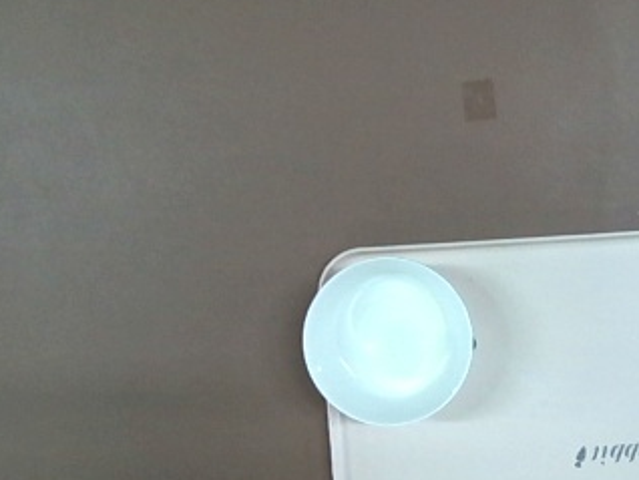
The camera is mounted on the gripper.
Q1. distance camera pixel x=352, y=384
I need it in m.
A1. 0.568 metres

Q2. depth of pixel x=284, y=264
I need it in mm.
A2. 607 millimetres

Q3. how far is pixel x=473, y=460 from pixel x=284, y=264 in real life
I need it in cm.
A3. 21.1 centimetres

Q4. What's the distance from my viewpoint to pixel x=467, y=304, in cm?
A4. 58.5 centimetres

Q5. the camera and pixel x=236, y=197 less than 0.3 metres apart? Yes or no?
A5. No

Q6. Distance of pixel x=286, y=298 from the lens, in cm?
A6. 60.7 centimetres

